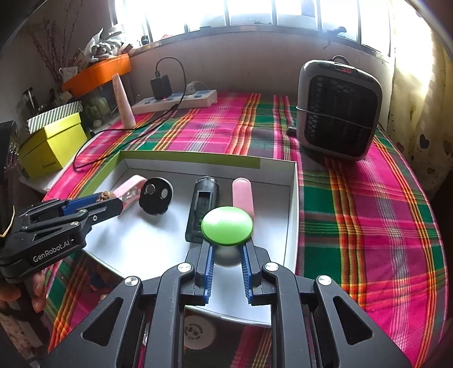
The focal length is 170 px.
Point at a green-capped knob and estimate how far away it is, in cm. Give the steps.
Position in the image: (227, 225)
Endpoints: (201, 226), (252, 226)
Span in pixels = 252 - 201 = 51 px
Actual span ~ 3.3 cm
Depth = focal length * actual span / span in pixels = 170 * 3.3 / 51 = 11.0 cm
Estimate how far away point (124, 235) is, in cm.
16.3
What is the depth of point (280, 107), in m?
0.36
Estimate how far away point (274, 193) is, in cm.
18.2
